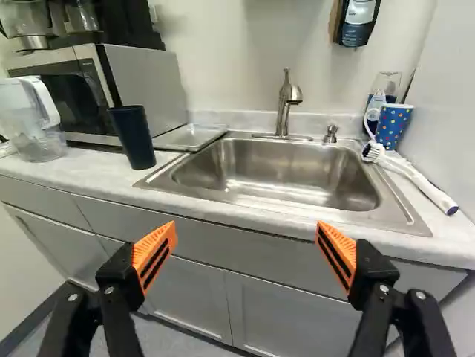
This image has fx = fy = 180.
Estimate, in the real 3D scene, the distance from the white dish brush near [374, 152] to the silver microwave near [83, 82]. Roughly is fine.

92 centimetres

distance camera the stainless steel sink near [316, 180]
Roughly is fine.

74 centimetres

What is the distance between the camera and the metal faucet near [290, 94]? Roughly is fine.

51 centimetres

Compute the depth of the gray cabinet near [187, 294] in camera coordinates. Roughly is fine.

62 centimetres

